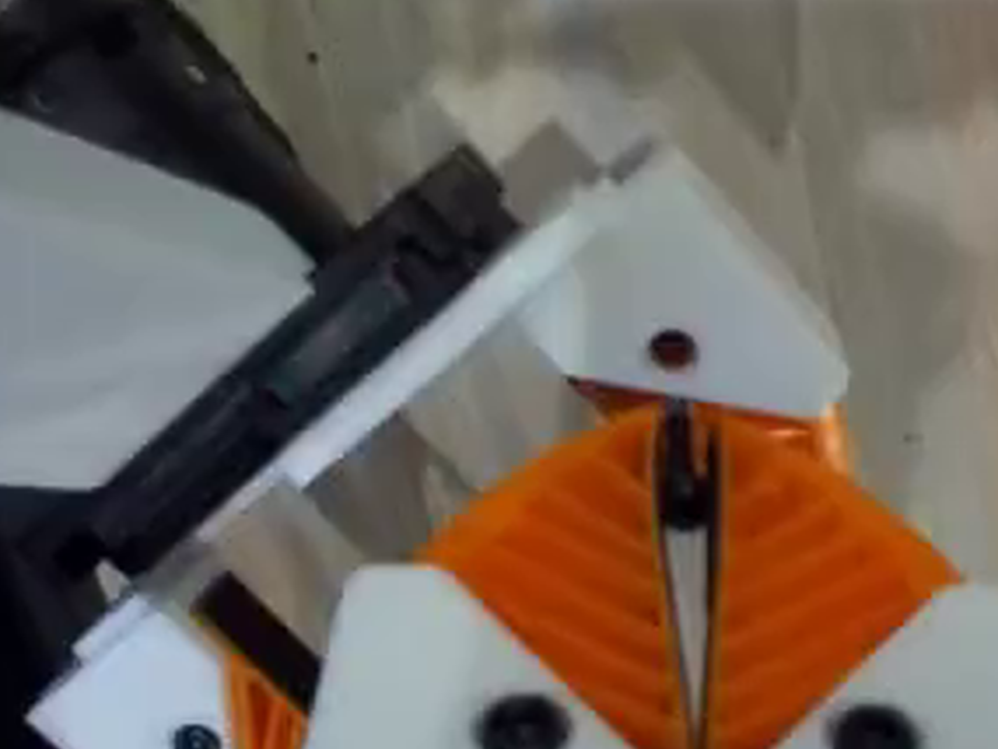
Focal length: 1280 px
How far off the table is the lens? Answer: 0.406 m
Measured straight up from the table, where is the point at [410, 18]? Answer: 0.000 m
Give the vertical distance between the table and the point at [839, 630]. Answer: 0.304 m
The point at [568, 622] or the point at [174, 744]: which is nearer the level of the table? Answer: The point at [174, 744]
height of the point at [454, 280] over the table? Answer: 0.194 m
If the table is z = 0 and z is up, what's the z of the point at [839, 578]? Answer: 0.296 m
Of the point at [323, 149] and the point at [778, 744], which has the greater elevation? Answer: The point at [778, 744]
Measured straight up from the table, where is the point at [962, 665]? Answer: 0.309 m
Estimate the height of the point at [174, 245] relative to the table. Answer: 0.223 m
